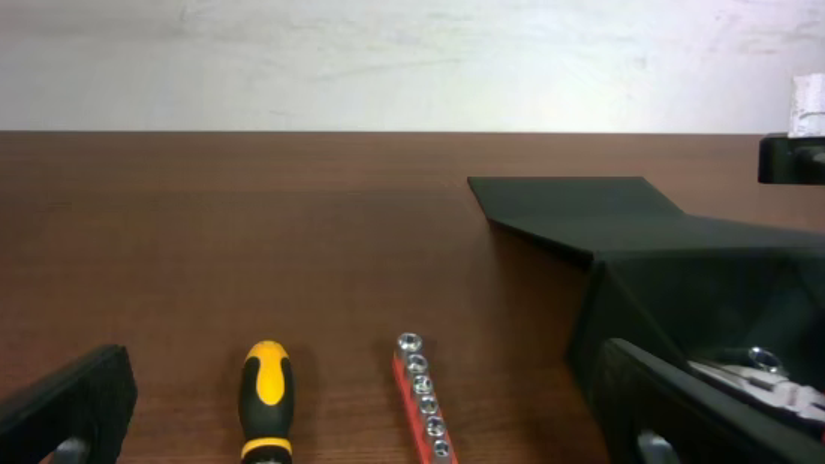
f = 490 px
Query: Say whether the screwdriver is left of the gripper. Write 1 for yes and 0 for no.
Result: 1
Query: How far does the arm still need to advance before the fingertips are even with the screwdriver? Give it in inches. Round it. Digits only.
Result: 4
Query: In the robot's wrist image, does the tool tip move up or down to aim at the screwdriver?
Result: down
